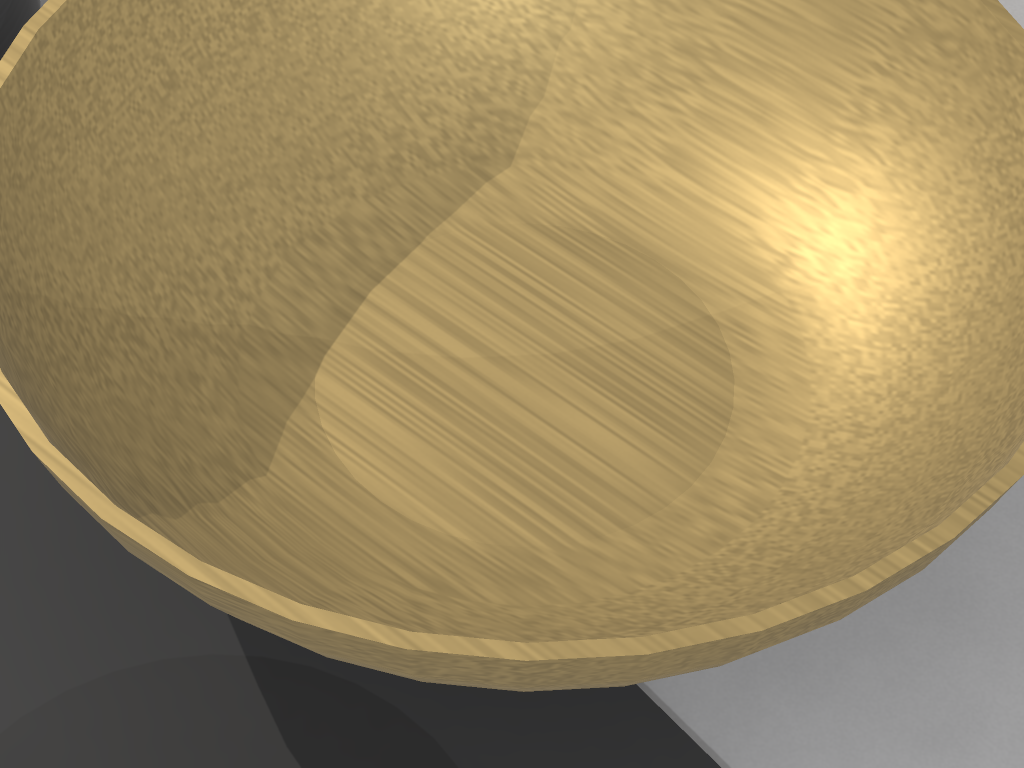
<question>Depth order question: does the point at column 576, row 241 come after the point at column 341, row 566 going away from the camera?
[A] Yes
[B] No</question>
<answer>A</answer>
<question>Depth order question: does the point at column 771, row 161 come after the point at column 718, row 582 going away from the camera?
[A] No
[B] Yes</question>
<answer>B</answer>
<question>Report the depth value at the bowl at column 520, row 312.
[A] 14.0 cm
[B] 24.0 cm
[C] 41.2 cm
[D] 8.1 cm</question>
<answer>C</answer>
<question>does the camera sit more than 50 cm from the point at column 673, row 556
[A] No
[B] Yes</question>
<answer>A</answer>
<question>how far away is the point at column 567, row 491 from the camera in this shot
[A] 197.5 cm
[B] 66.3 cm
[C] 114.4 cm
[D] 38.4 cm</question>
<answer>D</answer>
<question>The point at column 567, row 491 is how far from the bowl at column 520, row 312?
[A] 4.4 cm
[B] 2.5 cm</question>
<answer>A</answer>
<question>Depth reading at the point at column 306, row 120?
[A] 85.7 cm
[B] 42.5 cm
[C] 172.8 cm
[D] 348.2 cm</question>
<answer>B</answer>
